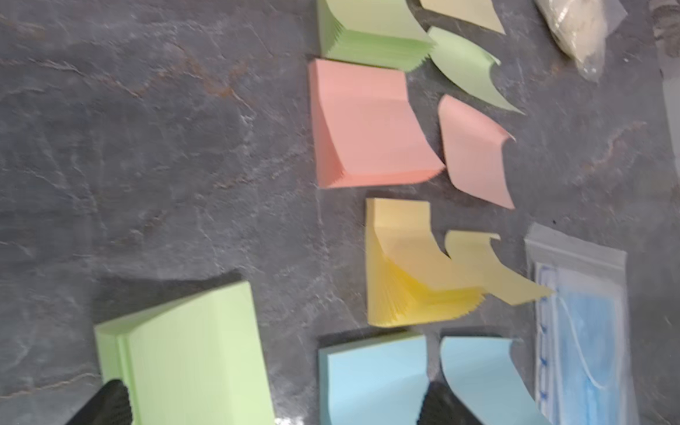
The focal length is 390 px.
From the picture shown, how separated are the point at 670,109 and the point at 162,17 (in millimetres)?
743

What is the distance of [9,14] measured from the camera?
0.482 feet

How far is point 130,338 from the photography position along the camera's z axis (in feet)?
0.490

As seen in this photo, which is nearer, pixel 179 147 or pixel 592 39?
pixel 179 147

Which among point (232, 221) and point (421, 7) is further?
point (421, 7)

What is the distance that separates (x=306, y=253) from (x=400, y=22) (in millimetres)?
160

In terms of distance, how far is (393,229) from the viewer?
0.883ft

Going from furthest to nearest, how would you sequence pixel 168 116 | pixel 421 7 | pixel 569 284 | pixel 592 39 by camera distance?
1. pixel 592 39
2. pixel 569 284
3. pixel 421 7
4. pixel 168 116

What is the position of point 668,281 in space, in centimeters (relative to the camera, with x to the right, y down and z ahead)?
(36.8, 7.0, 53.5)

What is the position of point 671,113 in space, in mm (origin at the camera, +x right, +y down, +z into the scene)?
(474, -141, 664)

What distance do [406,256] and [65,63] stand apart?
21.4 cm

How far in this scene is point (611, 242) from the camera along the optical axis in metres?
0.461

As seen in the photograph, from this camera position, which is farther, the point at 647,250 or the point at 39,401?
the point at 647,250

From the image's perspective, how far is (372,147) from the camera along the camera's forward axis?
0.795 feet

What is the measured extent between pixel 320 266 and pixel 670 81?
0.680 m

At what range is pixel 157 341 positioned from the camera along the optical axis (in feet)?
0.530

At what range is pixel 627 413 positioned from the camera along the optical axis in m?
0.411

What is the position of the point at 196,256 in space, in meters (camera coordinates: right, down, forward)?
(-0.076, 0.021, 0.195)

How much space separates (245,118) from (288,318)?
0.110 metres

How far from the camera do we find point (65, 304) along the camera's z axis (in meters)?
0.158

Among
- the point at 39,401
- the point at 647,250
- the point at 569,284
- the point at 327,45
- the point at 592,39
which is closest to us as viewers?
the point at 39,401

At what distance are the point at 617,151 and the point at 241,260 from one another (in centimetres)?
46.2

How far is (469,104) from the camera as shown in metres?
0.340
